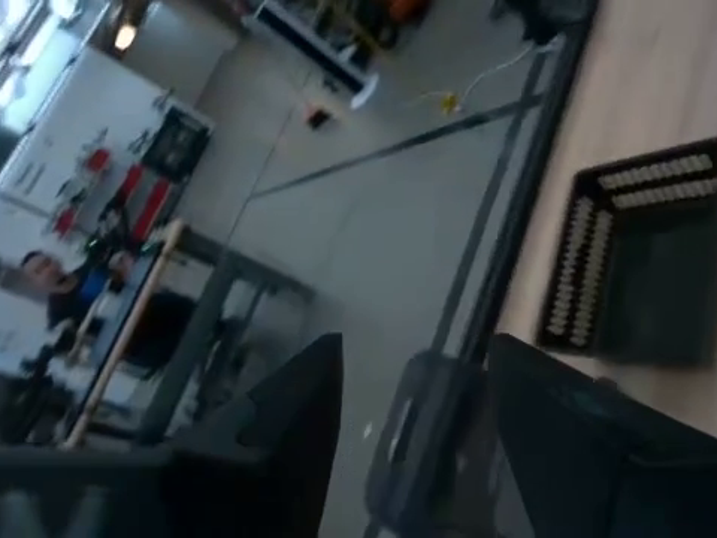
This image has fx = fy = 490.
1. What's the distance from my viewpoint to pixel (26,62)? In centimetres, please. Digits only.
403.1
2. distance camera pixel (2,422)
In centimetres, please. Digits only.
342.9
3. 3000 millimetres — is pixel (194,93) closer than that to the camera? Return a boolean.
False
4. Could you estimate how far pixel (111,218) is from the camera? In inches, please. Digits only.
166.2
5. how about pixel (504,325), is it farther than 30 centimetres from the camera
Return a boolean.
True
